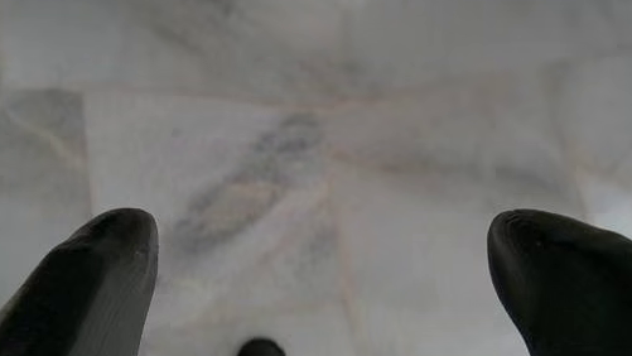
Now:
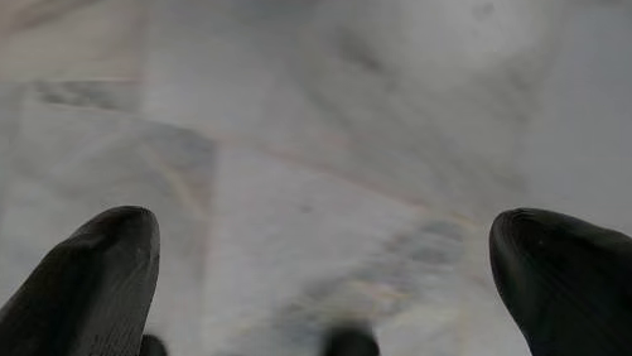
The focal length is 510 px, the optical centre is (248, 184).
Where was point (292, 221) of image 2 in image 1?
[164, 146]
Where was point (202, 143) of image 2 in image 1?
[67, 97]
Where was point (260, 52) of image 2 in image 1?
[107, 5]
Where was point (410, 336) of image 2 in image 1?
[290, 220]
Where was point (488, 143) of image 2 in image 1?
[321, 38]
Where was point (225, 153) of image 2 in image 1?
[90, 101]
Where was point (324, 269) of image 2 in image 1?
[202, 181]
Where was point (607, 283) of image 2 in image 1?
on the gripper
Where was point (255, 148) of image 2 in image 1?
[118, 89]
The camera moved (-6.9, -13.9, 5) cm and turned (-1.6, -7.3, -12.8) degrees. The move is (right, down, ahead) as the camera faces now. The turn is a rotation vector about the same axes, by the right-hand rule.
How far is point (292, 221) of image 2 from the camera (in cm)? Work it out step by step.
Match in image 1: (164, 146)
Lens distortion: small
Corrected for the turn = (164, 146) rotated by (1.6, 7.3, 12.8) degrees = (241, 122)
Parallax in y = 122 − 221 = -99 px
Pixels from centre = 122 − 184 = -62 px
Depth = (focal length × move down − pixels from centre × move ahead) / parallax = (510 × (-13.9) − (-62) × 5) / (-99) = (-7089 − (-310)) / (-99) = -6779 / (-99) = 68.5 cm
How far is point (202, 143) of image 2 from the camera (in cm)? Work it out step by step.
Match in image 1: (67, 97)
Lens distortion: small
Corrected for the turn = (67, 97) rotated by (1.6, 7.3, 12.8) degrees = (160, 56)
Parallax in y = 56 − 143 = -87 px
Pixels from centre = 56 − 184 = -128 px
Depth = (focal length × move down − pixels from centre × move ahead) / parallax = (510 × (-13.9) − (-128) × 5) / (-87) = (-7089 − (-640)) / (-87) = -6449 / (-87) = 74.1 cm
